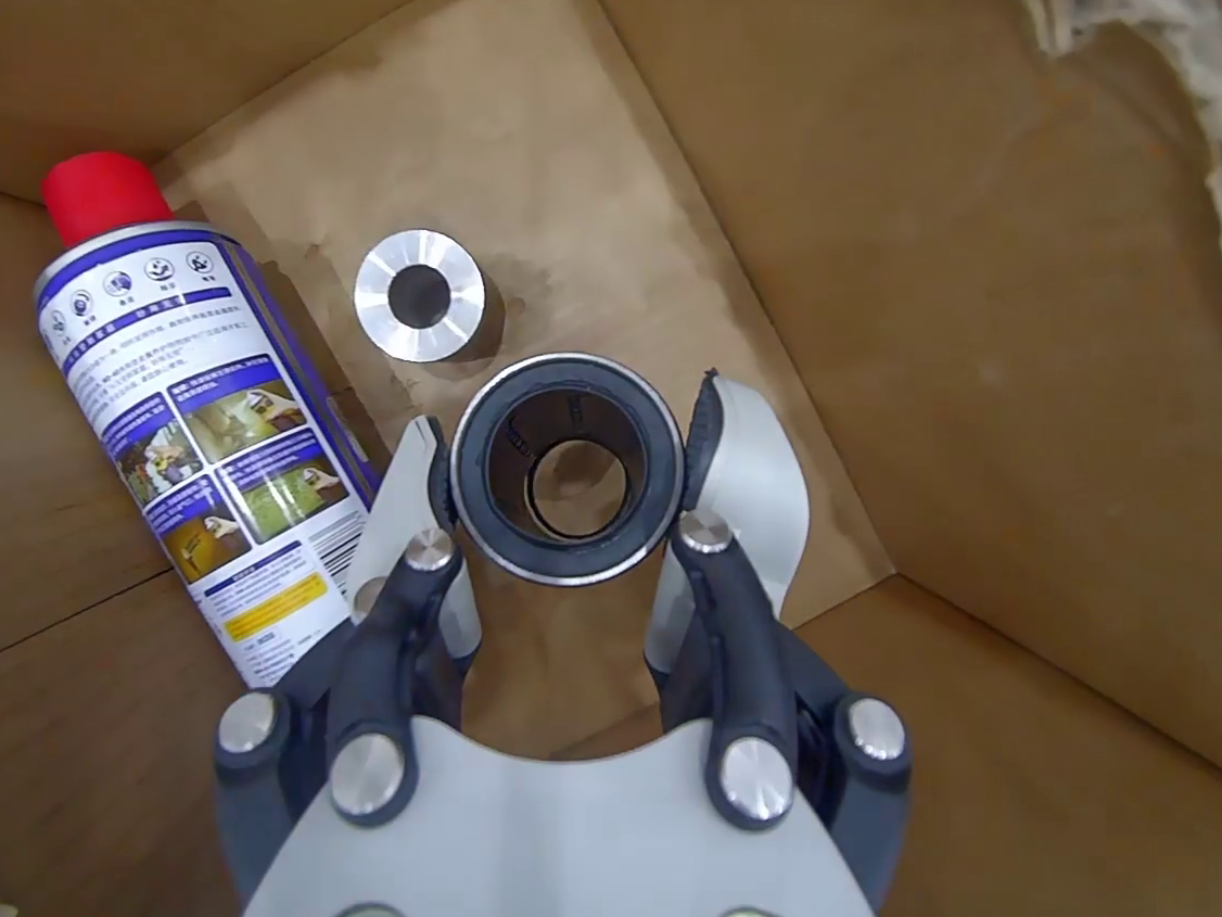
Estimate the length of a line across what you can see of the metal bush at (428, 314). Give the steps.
Actual size ≈ 3.8 cm
Edges: (426, 361), (432, 230)
Size in pixels = sqrt((432 - 426)^2 + (361 - 230)^2) = 131 px
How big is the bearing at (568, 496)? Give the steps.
Actual size ≈ 4.9 cm
Edges: (568, 353), (568, 586)
Size in pixels = 586 - 353 = 233 px
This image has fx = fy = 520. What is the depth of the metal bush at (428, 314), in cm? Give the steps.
Depth = focal length * actual size / size in pixels = 520 * 3.8 / 131 = 15.1 cm
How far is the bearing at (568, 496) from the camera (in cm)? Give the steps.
Depth = focal length * actual size / size in pixels = 520 * 4.9 / 233 = 10.9 cm
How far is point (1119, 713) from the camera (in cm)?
11.0
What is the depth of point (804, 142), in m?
0.13
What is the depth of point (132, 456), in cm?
13.8
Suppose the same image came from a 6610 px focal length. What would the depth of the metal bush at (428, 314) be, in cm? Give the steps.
Depth = focal length * actual size / size in pixels = 6610 * 3.8 / 131 = 191.7 cm
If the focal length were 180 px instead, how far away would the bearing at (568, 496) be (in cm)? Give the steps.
Depth = focal length * actual size / size in pixels = 180 * 4.9 / 233 = 3.8 cm
